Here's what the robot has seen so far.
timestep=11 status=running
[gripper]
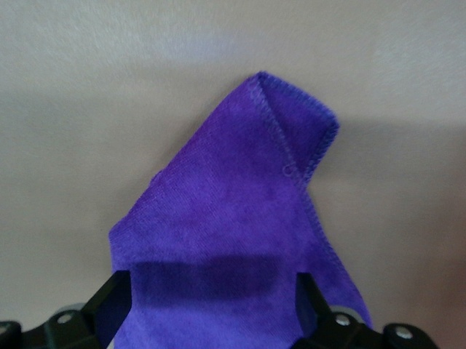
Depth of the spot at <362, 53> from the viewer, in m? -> 0.140m
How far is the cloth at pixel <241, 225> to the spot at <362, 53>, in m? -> 0.109m
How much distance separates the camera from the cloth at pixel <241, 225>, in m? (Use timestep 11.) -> 0.157m
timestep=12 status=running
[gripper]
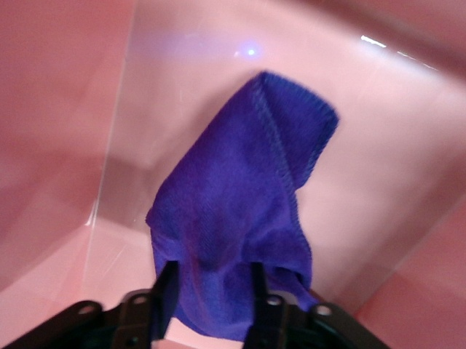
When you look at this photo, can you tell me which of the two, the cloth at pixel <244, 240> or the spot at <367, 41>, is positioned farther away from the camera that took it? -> the cloth at pixel <244, 240>
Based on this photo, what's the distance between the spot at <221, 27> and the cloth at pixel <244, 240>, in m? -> 0.123m
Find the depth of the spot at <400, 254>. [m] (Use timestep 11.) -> 0.176m
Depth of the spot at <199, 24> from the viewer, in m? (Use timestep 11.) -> 0.136m
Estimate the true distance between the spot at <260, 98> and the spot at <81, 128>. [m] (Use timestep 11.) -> 0.097m
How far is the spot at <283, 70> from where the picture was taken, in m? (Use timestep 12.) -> 0.148m
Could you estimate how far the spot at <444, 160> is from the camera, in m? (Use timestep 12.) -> 0.164m
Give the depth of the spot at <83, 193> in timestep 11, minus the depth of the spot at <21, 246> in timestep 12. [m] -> 0.025m
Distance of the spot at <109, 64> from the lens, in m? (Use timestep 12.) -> 0.142m
